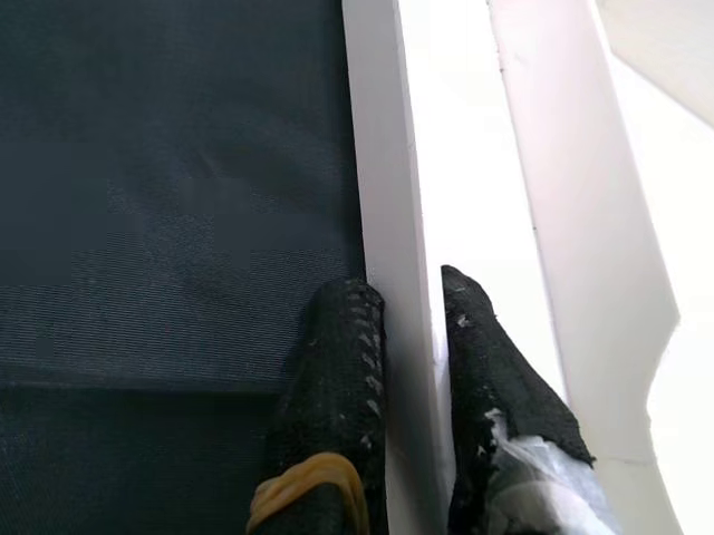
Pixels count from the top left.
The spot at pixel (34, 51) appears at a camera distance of 10.8 centimeters.
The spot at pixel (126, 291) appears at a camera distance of 9.2 centimeters.
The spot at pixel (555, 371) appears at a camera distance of 14.2 centimeters.
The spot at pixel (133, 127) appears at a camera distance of 10.9 centimeters.
